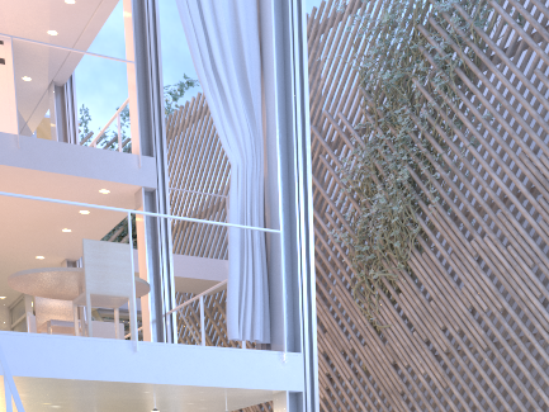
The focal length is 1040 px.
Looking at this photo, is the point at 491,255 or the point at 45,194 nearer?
the point at 491,255

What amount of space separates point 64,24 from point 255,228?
11.2 feet

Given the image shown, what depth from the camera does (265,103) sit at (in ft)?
17.1

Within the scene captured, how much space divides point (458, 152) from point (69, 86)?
317 cm

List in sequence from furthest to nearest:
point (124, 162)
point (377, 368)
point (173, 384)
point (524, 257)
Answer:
point (377, 368) > point (124, 162) > point (524, 257) > point (173, 384)

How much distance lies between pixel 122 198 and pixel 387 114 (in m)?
1.74

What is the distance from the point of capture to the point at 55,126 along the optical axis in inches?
341

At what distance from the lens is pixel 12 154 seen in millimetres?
6512

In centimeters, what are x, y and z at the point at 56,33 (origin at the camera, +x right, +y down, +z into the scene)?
(-134, -94, 801)

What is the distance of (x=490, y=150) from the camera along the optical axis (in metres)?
6.61

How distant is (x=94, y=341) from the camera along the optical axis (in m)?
4.50

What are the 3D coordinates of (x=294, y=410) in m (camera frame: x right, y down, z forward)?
(0.06, 0.83, 4.86)

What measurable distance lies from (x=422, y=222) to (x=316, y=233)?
1230mm

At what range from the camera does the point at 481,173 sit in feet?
22.1

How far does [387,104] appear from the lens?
746 cm

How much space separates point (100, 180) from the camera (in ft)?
22.0

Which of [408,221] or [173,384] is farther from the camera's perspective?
[408,221]

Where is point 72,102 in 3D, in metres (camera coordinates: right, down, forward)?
(-1.40, -0.62, 8.77)

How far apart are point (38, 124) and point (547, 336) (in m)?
4.98

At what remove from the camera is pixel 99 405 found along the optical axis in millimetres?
5306

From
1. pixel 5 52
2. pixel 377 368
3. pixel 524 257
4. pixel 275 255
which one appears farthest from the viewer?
pixel 5 52

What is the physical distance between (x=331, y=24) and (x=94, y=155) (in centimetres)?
238
